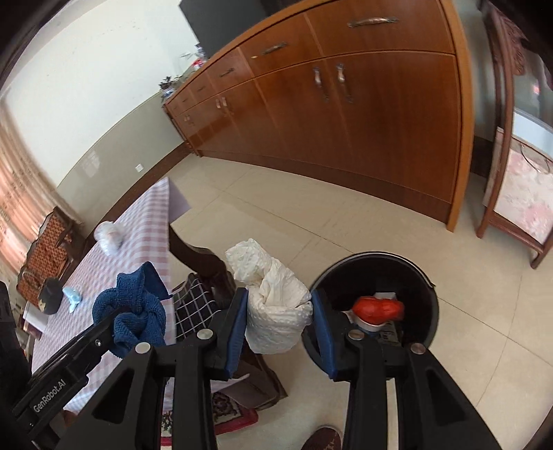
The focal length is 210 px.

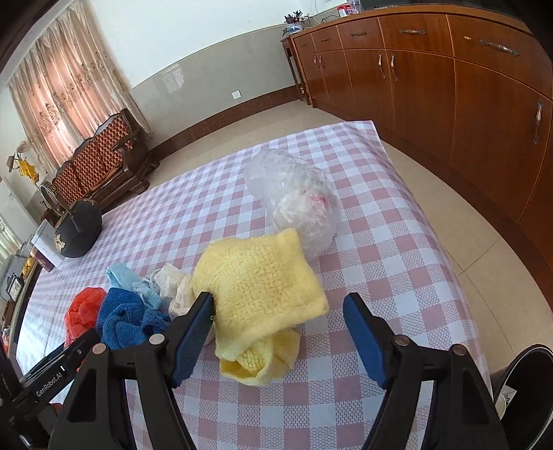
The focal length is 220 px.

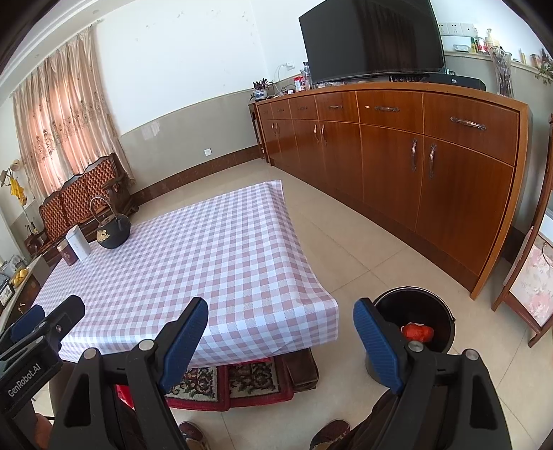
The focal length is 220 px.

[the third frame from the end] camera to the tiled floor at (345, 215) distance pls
790 mm

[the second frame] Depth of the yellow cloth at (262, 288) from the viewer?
94 mm

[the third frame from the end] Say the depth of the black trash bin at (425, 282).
296 mm

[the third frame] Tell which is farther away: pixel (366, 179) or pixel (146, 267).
Pixel (366, 179)

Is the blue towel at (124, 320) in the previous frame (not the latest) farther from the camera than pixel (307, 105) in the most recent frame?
No

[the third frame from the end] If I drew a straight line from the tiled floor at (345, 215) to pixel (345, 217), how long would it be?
14 mm

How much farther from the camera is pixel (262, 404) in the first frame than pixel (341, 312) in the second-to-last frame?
242 mm

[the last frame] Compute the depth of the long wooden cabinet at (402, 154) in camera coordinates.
786 mm

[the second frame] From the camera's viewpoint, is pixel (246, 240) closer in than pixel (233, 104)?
Yes

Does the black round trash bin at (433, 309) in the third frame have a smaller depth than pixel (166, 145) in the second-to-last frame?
Yes

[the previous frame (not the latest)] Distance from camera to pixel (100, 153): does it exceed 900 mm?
Yes

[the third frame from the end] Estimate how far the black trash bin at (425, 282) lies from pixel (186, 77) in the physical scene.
2335 mm

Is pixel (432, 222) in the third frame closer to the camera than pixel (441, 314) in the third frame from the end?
No

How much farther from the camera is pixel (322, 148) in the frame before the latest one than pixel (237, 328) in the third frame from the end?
184 mm

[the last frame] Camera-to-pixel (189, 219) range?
632 mm

